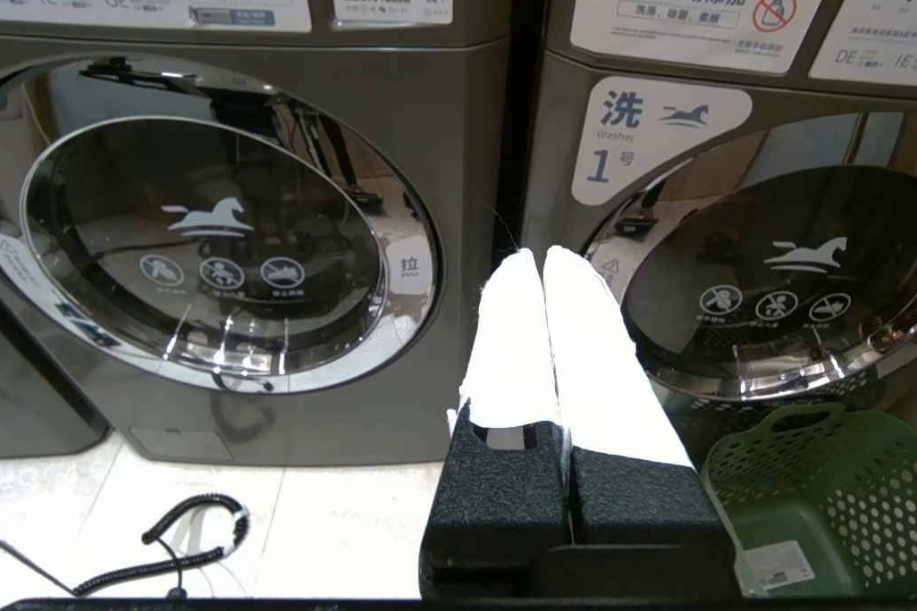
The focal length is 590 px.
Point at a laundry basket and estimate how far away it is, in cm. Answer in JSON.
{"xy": [853, 523], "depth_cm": 106.0}
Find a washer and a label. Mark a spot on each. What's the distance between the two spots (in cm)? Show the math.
Washer: pixel (206, 176), depth: about 62.9 cm
Label: pixel (723, 18), depth: about 47.5 cm
Difference across the image: about 50.8 cm
Depth difference = 62.9 - 47.5 = 15.4 cm
Distance = sqrt(difference across the image^2 + depth difference^2) = sqrt(50.8^2 + 15.4^2) = 53.1 cm
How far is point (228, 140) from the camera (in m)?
0.593
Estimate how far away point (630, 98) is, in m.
0.536
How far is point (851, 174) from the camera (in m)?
0.601
